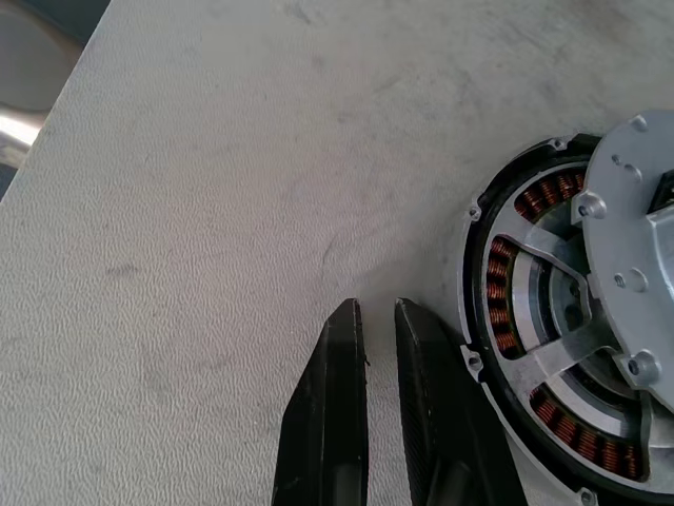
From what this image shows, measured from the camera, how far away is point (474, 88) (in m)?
0.139

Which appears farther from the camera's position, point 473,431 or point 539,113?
point 539,113

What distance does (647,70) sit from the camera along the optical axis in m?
0.168

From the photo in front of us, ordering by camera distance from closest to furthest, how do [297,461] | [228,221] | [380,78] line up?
[297,461], [228,221], [380,78]

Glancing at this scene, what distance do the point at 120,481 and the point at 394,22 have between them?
6.39 inches

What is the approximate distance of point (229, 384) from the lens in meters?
0.103

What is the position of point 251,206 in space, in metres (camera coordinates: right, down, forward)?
(-0.023, -0.013, 0.118)

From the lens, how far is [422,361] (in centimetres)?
7.6

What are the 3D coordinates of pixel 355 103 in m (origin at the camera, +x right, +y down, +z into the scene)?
(0.007, -0.048, 0.134)

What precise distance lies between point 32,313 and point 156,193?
4.2cm

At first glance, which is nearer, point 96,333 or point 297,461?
point 297,461

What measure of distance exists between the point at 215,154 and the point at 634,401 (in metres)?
0.120

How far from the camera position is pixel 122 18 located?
0.429ft

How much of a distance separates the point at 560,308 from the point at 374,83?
9.0 centimetres

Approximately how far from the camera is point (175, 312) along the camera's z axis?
10.6 centimetres

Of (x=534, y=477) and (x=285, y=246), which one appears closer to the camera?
(x=534, y=477)

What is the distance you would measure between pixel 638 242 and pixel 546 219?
23 millimetres

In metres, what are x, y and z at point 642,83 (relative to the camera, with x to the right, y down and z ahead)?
(0.123, -0.067, 0.165)

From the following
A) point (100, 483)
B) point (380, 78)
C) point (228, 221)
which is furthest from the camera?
point (380, 78)

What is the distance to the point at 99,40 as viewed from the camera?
0.127 m

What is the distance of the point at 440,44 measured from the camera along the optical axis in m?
0.149

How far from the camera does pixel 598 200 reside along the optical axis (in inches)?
3.77

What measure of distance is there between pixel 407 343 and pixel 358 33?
0.370 feet
